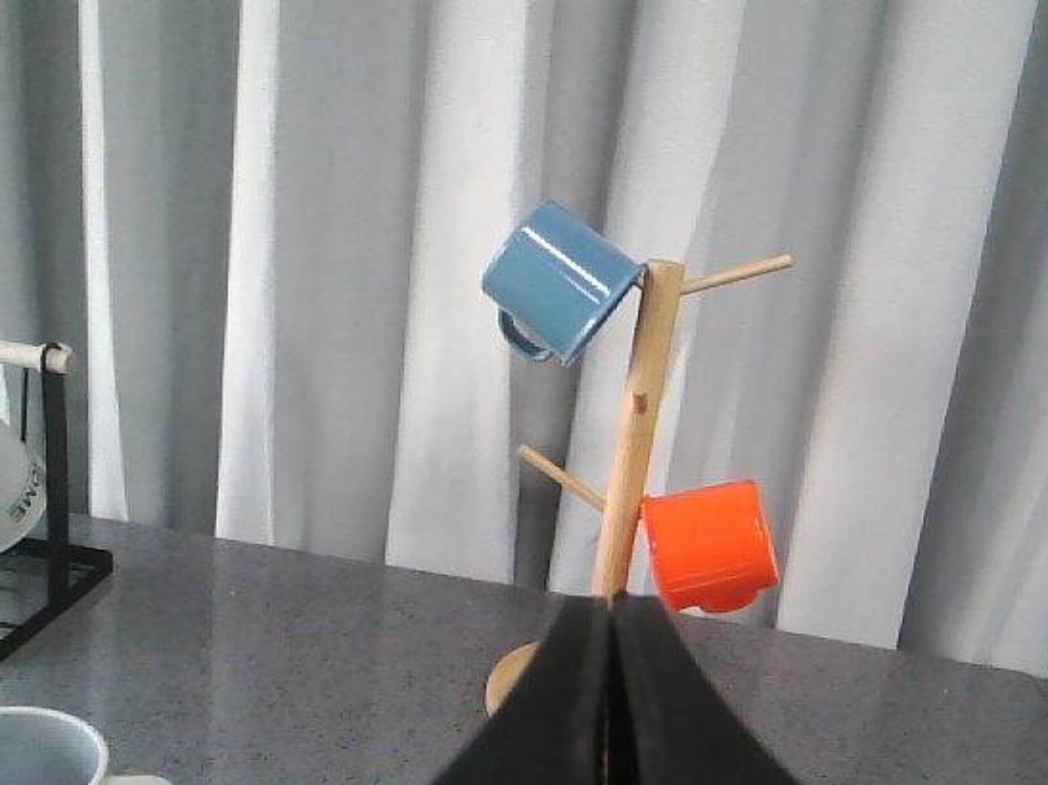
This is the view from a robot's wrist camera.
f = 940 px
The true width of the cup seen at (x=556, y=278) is 6.8 cm.
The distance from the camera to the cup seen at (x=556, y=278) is 50.5 cm.
